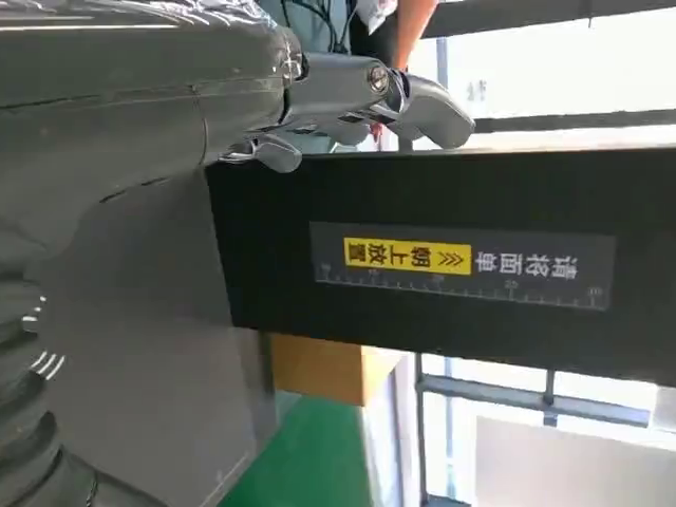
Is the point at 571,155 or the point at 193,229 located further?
the point at 193,229

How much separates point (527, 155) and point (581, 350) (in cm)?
11.3

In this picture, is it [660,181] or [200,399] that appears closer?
[660,181]

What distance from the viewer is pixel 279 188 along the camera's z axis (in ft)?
1.01

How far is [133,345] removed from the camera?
0.28 metres

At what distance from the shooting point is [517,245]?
246 millimetres

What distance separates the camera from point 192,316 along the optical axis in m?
0.33

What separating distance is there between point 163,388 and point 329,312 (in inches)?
4.71

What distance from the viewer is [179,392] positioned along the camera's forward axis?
313 millimetres

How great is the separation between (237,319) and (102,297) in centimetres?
12.3

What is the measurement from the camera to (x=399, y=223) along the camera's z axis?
0.28 metres

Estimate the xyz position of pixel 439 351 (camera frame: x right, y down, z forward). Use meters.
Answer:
(0.066, 0.063, 0.289)

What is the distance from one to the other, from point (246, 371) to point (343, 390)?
0.09 m

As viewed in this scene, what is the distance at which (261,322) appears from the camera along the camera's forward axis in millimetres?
354

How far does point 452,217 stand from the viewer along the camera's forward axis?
0.26 m

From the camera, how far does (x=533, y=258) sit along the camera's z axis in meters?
0.24

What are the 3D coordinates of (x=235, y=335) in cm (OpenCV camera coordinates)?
(-8.3, 6.7, 37.3)

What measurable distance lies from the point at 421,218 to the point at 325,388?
0.22 m

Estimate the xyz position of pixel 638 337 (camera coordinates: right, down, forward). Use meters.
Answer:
(0.160, 0.045, 0.231)

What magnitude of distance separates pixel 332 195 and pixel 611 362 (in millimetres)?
189

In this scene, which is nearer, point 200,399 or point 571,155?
point 571,155
